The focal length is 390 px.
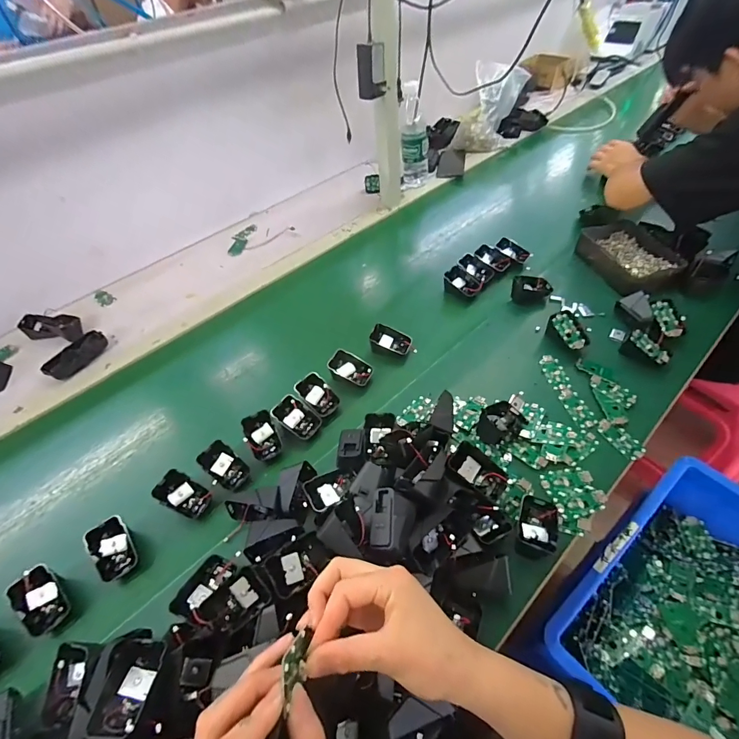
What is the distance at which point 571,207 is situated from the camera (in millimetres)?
930

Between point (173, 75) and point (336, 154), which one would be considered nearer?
point (173, 75)

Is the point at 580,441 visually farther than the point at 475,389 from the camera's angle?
No

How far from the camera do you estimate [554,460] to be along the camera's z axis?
528 millimetres

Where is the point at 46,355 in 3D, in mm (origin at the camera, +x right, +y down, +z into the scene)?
(-600, -25, 726)

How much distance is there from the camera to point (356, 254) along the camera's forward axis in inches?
34.19

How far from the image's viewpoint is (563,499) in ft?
1.620

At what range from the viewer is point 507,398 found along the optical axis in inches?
23.49

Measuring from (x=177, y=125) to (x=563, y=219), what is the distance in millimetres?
905

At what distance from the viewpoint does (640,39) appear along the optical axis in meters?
1.536

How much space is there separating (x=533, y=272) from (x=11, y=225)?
1047mm

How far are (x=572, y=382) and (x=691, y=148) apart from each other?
1.585 ft

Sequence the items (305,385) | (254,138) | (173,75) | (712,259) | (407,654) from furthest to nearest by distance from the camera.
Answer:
(254,138)
(173,75)
(712,259)
(305,385)
(407,654)

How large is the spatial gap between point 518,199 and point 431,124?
520 millimetres

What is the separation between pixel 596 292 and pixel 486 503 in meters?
0.496

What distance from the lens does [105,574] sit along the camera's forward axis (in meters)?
0.468

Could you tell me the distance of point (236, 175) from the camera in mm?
995

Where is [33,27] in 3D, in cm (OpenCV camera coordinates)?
(-134.0, -136.2, 155.5)

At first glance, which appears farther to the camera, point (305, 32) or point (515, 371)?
point (305, 32)

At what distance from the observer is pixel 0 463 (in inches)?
24.62

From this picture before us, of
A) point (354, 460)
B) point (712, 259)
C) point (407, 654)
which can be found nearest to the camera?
point (407, 654)

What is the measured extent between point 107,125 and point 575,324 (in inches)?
39.56

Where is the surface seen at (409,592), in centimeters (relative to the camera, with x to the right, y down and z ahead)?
(2.9, 16.2, 28.3)
